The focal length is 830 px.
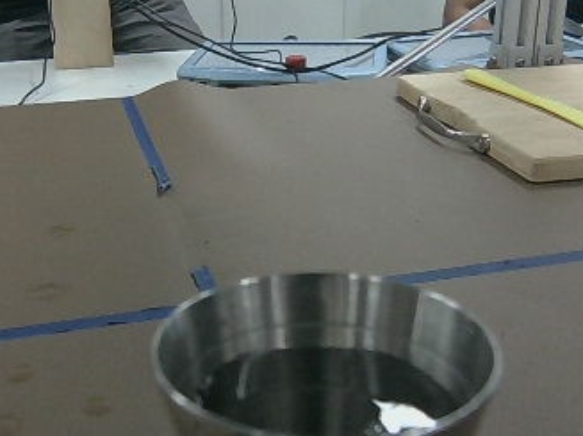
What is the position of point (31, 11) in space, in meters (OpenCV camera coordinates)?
(-0.503, -0.400, 1.568)

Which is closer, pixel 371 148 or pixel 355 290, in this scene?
pixel 355 290

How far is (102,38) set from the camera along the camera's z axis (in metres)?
1.305

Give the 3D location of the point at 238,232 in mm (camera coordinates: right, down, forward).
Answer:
(-31, 8, 476)

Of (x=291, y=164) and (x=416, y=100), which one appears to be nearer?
(x=291, y=164)

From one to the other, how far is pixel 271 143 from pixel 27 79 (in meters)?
0.754

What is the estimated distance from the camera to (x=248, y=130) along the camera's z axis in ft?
2.158

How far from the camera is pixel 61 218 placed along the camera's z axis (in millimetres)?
495

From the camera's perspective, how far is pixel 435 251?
1.484 feet

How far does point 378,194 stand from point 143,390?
0.794 ft

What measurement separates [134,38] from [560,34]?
3.162ft

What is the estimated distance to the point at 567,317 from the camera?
0.389 meters

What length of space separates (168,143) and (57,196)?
0.414 feet

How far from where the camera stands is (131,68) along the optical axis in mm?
1316

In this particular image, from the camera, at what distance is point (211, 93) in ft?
2.472

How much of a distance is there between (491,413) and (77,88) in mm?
1002

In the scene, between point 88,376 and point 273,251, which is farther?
point 273,251

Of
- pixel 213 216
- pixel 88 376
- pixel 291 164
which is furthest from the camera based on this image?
pixel 291 164

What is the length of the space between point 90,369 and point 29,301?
0.072 m

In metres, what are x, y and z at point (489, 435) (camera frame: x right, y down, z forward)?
(0.072, 0.079, 0.311)

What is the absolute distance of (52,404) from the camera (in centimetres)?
32.4

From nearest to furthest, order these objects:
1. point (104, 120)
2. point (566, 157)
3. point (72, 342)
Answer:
point (72, 342), point (566, 157), point (104, 120)

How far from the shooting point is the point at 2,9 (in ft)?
5.154
